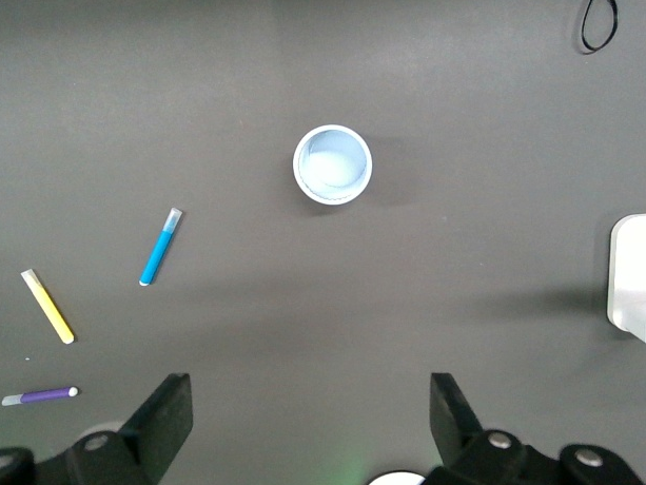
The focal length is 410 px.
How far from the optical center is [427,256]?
584 mm

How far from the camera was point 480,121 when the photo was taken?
533 mm

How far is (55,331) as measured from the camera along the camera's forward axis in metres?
0.67

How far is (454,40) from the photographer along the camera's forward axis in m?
0.51

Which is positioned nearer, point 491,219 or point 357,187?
point 357,187

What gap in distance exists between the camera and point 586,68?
1.658 feet

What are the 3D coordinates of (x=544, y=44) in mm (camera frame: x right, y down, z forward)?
(278, -248, 504)

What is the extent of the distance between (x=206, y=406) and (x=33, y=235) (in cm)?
38.4

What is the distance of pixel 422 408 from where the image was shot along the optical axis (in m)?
0.65

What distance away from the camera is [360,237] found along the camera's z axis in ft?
1.92

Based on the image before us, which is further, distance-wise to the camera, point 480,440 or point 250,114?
point 250,114

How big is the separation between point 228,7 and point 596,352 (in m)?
0.71

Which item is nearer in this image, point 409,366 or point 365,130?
point 365,130

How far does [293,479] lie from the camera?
70.2 centimetres

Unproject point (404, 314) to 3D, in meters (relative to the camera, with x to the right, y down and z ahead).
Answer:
(0.122, 0.108, 0.609)

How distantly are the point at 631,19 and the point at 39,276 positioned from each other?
0.90 metres

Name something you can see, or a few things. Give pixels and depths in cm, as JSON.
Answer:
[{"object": "white block", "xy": [638, 279], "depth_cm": 54.8}]

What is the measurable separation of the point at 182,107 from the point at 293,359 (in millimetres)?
406
